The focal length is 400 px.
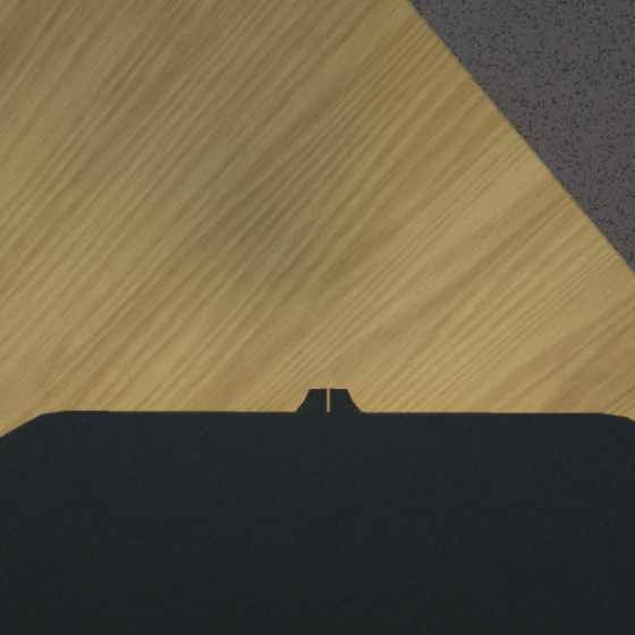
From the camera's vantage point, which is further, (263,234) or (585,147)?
(585,147)

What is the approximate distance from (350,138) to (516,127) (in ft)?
3.14

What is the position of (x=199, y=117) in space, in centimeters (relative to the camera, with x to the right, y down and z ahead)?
(-5.1, -8.7, 17.3)

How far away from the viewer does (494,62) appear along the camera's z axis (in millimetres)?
906

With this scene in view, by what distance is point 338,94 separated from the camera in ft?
0.56

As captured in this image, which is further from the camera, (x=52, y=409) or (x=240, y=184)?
(x=52, y=409)

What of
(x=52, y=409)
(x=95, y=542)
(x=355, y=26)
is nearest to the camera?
(x=95, y=542)

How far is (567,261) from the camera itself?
18.4cm

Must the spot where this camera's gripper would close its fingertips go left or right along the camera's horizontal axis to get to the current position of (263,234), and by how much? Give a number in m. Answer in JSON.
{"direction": "left", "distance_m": 0.028}

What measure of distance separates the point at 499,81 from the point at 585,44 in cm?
19.9

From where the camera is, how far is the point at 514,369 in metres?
0.20

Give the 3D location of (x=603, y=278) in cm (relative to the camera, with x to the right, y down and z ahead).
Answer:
(13.3, -1.8, 18.5)

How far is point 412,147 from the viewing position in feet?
0.57

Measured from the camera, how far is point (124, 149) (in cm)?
17.6

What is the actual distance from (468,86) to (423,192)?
0.151 feet

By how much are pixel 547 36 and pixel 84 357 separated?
1.14 m

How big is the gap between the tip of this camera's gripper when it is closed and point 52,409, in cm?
15.6

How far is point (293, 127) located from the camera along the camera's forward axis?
0.17 meters

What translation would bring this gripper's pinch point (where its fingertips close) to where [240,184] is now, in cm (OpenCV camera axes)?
(-3.8, -8.6, 4.5)

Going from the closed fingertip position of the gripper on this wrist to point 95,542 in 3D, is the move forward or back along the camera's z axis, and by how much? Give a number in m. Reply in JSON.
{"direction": "back", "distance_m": 0.106}

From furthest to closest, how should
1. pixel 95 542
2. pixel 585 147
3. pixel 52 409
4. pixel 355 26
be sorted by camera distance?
pixel 585 147, pixel 52 409, pixel 355 26, pixel 95 542

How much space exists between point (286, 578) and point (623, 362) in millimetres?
225

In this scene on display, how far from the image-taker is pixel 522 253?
18.3 centimetres

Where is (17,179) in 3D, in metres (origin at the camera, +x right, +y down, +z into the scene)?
(-0.135, -0.062, 0.180)

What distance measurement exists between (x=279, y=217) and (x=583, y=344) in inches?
6.16

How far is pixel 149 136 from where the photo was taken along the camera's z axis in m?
0.17
